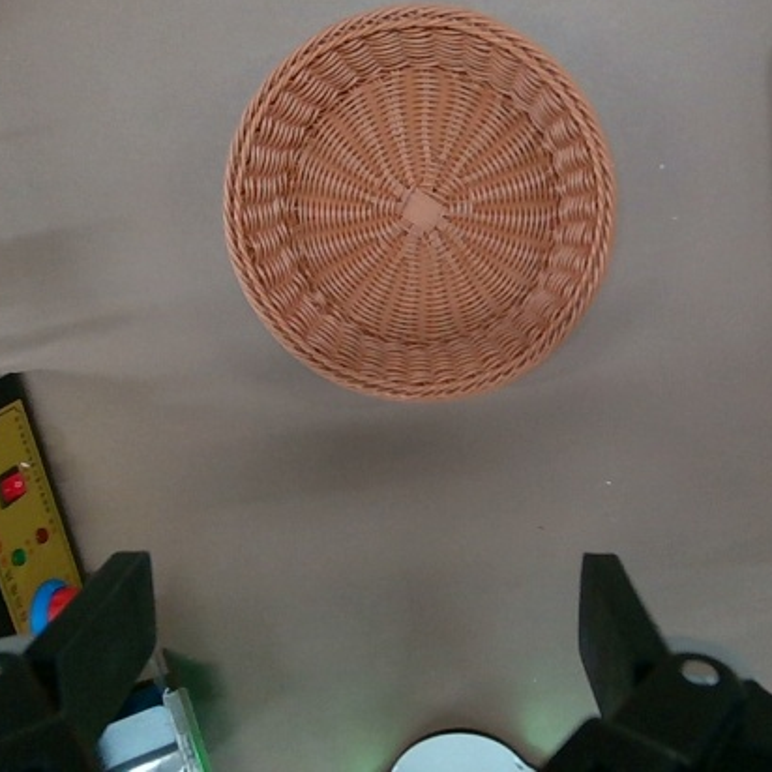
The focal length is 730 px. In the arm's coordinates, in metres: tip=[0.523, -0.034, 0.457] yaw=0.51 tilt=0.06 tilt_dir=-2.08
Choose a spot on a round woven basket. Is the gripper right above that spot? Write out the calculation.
Round woven basket: pixel (418, 177)
Going straight down, the gripper lands at: (436, 289)
Error right in the image ≈ -0.013 m
Error up in the image ≈ 0.091 m
Image right, in the arm's axes = (cos(yaw), sin(yaw)) = (cos(0.51), sin(0.51)) = (0.873, 0.488)
Image up, in the arm's axes = (-sin(yaw), cos(yaw)) = (-0.488, 0.873)
Move = error right · image right + error up · image up = -0.013 · (0.873, 0.488) + 0.091 · (-0.488, 0.873) = (-0.056, 0.073) m
New position = tip + move = (0.523, -0.034) + (-0.056, 0.073) = (0.467, 0.039) m
Distance to move = √((-0.056)² + 0.073²) = 0.092 m
Lined up (within 0.02 m)? 0.092 ≥ 0.02, so no
